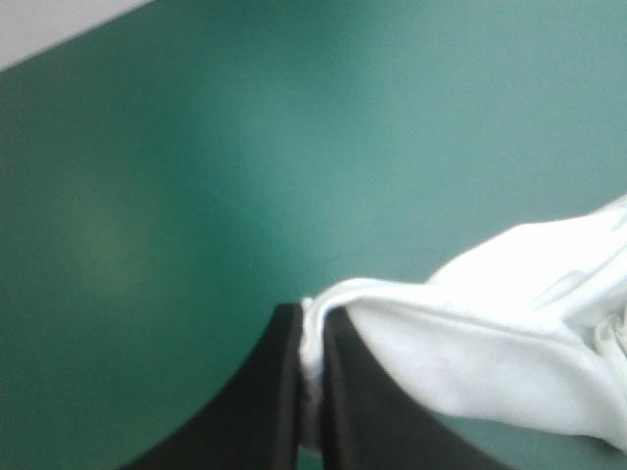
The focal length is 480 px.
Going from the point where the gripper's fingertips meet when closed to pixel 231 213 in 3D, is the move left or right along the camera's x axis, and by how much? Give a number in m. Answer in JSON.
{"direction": "left", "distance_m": 0.069}

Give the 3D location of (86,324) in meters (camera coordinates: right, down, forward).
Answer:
(-0.187, 0.096, 0.411)

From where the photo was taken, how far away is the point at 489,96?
0.409m

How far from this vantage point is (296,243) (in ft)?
1.315

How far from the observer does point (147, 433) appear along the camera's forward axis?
14.82 inches

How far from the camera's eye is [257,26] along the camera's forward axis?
467 mm

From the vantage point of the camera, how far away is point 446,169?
39.8 cm

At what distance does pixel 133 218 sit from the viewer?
0.433 m

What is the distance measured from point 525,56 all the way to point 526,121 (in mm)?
61

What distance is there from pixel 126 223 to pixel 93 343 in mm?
104

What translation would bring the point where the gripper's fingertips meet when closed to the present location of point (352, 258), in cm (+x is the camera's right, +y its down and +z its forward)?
(3.3, 0.6, 26.9)

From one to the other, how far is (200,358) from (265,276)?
8.2cm

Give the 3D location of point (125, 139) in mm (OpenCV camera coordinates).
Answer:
(-172, -67, 456)

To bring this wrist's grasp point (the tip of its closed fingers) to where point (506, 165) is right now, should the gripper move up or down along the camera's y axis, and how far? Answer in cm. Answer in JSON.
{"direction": "up", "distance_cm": 6.8}

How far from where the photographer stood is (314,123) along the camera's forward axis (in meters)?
0.429

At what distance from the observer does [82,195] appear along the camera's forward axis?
447mm

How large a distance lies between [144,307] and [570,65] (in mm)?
407

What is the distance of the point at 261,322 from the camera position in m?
0.387

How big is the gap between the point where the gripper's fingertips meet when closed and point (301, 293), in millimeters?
271

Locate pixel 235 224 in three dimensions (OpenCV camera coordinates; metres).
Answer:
(-0.063, 0.012, 0.414)

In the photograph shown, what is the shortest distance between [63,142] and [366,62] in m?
0.296

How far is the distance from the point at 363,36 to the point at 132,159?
9.46 inches
